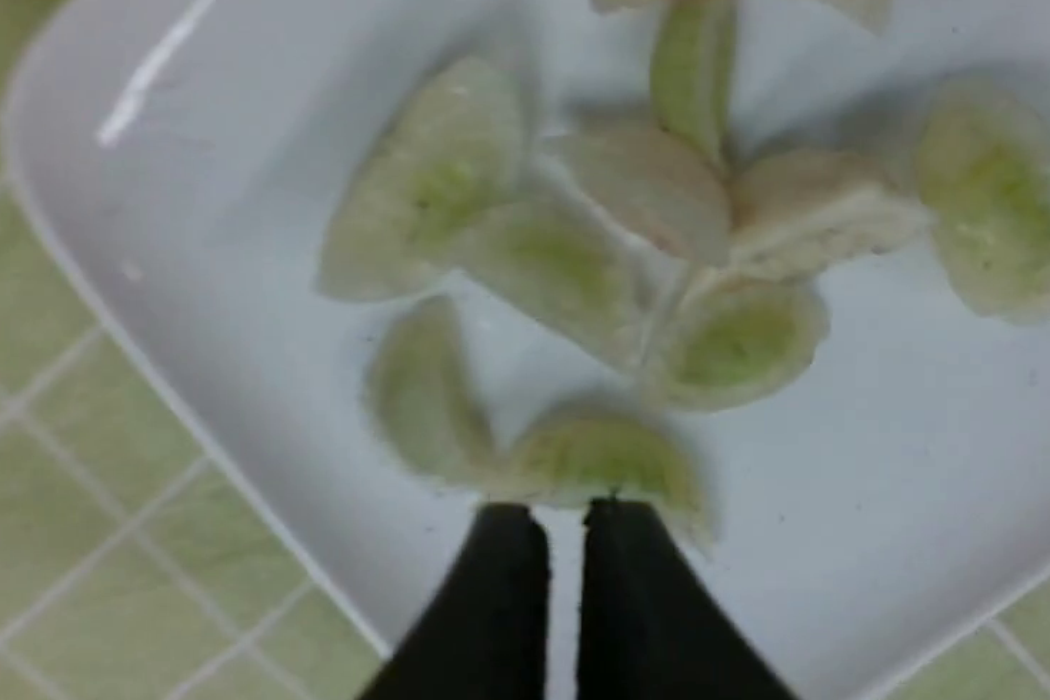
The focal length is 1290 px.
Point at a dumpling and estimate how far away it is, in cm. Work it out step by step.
Position in the image: (443, 166)
Endpoints: (348, 300), (508, 78)
Size in pixels = √((508 - 348)² + (300 - 78)²) = 274 px
Real size ≈ 5.9 cm
Distance = focal length · real size / size in pixels = 1290 · 5.9 / 274 = 27.8 cm
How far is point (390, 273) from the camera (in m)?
0.280
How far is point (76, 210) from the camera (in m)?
0.280
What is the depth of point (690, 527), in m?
0.302
